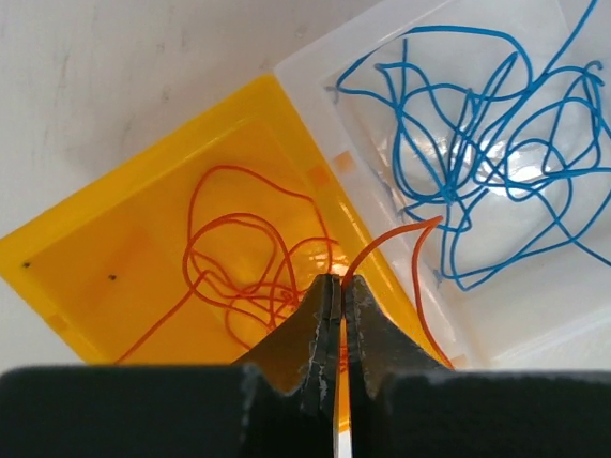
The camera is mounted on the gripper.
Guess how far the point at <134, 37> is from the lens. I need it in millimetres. 213mm or so.
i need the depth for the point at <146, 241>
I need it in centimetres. Around 23.8cm.
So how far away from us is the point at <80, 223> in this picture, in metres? About 0.167m.
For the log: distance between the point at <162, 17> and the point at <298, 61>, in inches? Straight line: 4.1in.
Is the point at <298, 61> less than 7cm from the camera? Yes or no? No
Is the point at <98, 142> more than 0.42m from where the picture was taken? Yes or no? No
